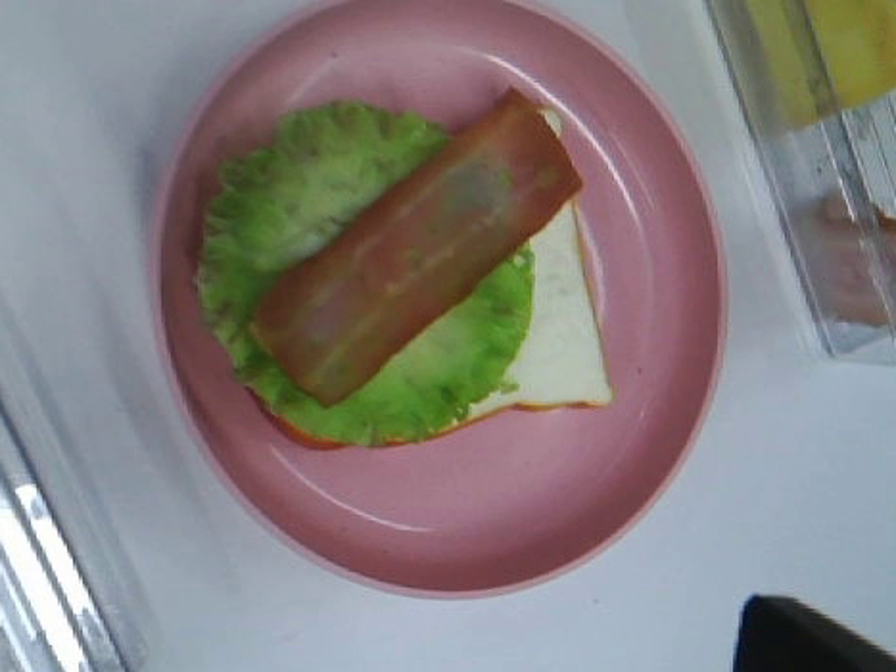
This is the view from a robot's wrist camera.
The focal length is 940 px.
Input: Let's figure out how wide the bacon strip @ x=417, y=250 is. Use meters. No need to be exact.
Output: 0.04 meters
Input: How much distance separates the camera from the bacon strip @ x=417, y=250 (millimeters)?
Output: 319 millimeters
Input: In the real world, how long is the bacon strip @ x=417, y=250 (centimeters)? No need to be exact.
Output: 13 centimeters
